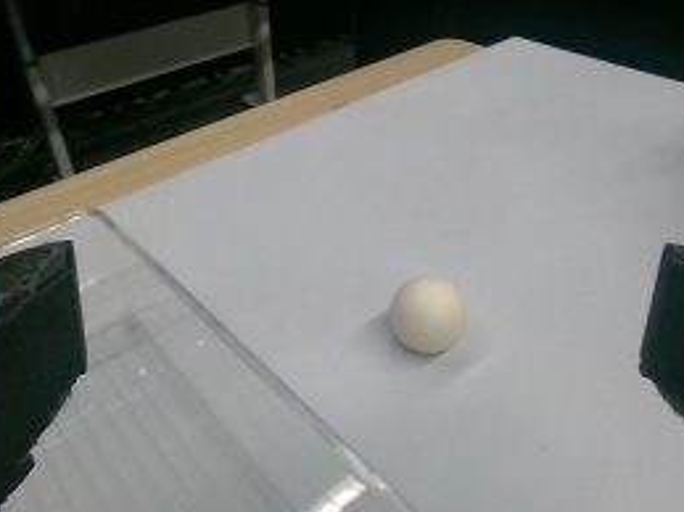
How far should the jaws open to grab the ball (cm)? Answer in JSON.
Answer: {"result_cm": 4.1}
